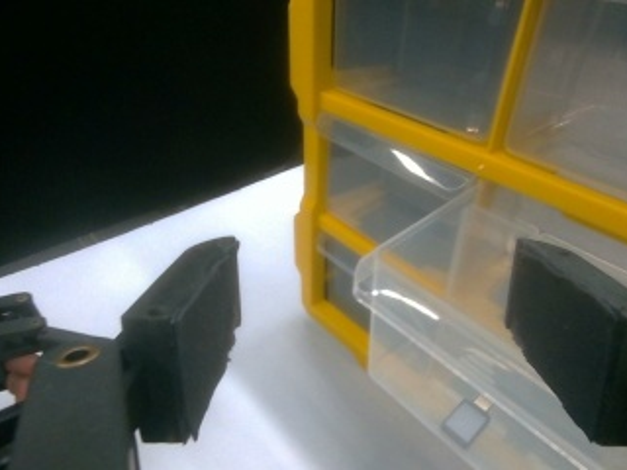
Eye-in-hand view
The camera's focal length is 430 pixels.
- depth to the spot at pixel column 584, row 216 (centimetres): 17.8
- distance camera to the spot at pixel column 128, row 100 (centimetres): 46.3
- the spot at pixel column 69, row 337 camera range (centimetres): 23.4
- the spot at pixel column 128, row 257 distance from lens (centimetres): 47.7
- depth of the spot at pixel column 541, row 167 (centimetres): 19.2
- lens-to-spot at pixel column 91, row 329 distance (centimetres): 39.5
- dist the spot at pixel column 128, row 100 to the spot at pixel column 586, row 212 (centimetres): 44.6
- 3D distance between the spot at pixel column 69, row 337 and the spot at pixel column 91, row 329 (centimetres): 17.8
